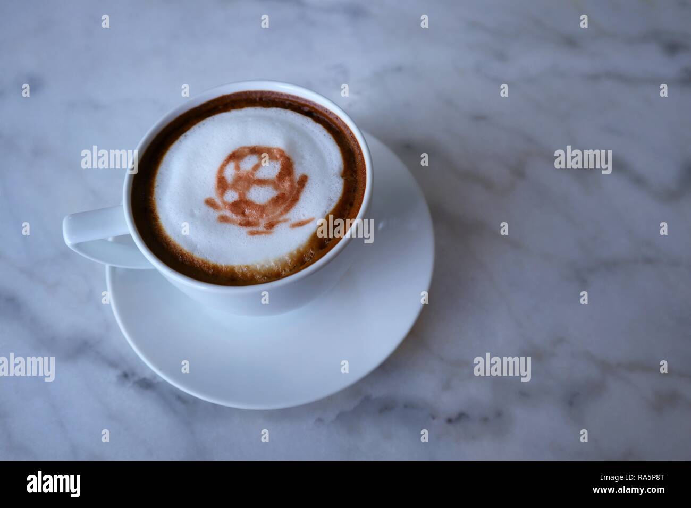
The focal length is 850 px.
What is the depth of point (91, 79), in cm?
46.2
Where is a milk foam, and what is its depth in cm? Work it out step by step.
Location: (205, 163)
Endpoints: (158, 216), (339, 149)
Size in pixels = sqrt((339 - 158)^2 + (216 - 149)^2) = 193 px
Actual size ≈ 7.8 cm
Distance = focal length * actual size / size in pixels = 850 * 7.8 / 193 = 34.4 cm
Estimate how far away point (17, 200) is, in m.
0.421
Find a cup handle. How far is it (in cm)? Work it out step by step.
Location: (96, 235)
Endpoints: (65, 217), (152, 266)
Size in pixels = sqrt((152 - 65)^2 + (266 - 217)^2) = 100 px
Actual size ≈ 4.0 cm
Distance = focal length * actual size / size in pixels = 850 * 4.0 / 100 = 34.0 cm
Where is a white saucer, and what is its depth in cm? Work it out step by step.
Location: (299, 333)
Endpoints: (152, 369), (432, 259)
Size in pixels = sqrt((432 - 152)^2 + (369 - 259)^2) = 301 px
Actual size ≈ 12.3 cm
Distance = focal length * actual size / size in pixels = 850 * 12.3 / 301 = 34.7 cm
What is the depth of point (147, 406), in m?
0.368
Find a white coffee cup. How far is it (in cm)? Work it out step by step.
Location: (205, 292)
Endpoints: (64, 238), (363, 218)
Size in pixels = sqrt((363 - 64)^2 + (238 - 218)^2) = 300 px
Actual size ≈ 11.7 cm
Distance = focal length * actual size / size in pixels = 850 * 11.7 / 300 = 33.1 cm
